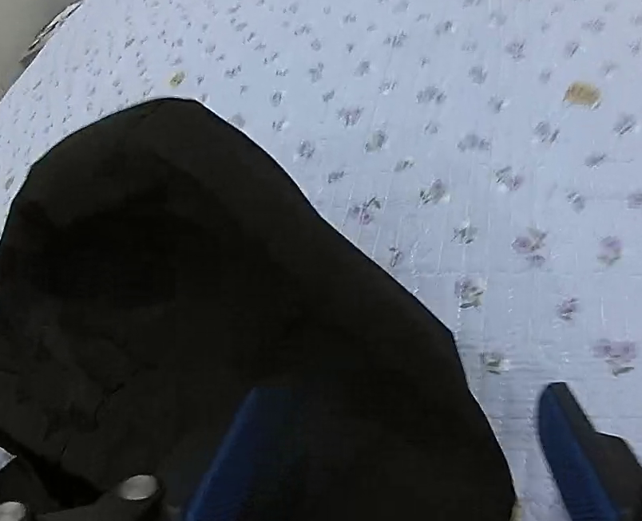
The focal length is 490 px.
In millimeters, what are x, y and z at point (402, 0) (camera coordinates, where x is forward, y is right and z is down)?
(344, 57, -204)

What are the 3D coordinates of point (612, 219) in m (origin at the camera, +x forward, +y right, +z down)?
(0.184, 0.124, -0.018)

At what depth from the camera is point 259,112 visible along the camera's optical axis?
0.327m

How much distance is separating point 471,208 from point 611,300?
0.077 m

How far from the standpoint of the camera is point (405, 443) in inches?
6.40

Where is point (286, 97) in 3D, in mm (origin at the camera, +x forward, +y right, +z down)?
(325, -26, -111)

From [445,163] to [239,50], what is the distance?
0.240 metres

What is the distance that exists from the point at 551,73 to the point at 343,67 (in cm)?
13.9

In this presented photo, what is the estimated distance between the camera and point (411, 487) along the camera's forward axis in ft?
0.499

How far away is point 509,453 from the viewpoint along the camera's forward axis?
155 millimetres

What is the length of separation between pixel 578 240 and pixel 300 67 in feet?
0.778

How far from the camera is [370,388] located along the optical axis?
173mm

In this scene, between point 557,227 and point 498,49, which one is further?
point 498,49

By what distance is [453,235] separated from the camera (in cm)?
21.3

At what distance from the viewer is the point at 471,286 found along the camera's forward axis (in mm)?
197

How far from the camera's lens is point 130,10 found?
60.4 centimetres

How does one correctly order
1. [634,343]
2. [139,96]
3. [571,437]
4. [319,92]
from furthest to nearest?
1. [139,96]
2. [319,92]
3. [634,343]
4. [571,437]

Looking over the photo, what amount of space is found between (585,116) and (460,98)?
2.86 inches

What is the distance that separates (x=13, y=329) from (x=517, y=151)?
0.910 feet

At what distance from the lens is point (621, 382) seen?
14.9 centimetres

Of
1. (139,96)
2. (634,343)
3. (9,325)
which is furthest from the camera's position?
(139,96)

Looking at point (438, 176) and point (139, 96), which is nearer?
point (438, 176)

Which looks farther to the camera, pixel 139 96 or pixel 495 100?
pixel 139 96
